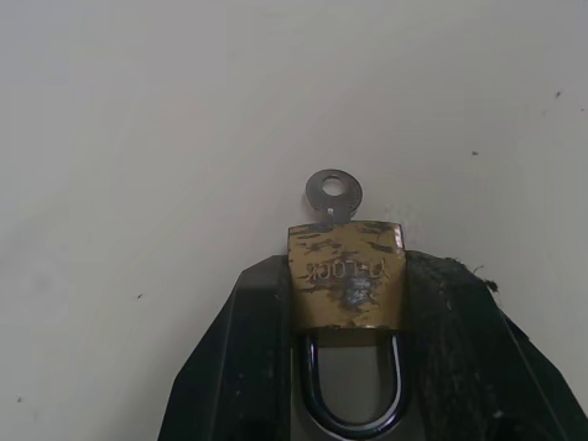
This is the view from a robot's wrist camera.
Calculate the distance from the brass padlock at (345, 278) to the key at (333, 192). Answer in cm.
Approximately 2.9cm

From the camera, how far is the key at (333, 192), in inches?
Approximately 4.5in

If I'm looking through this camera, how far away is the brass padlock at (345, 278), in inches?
Approximately 3.5in

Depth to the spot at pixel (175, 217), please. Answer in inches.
Approximately 4.5in

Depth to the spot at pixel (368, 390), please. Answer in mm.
Approximately 90mm

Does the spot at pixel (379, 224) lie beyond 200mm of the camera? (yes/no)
No

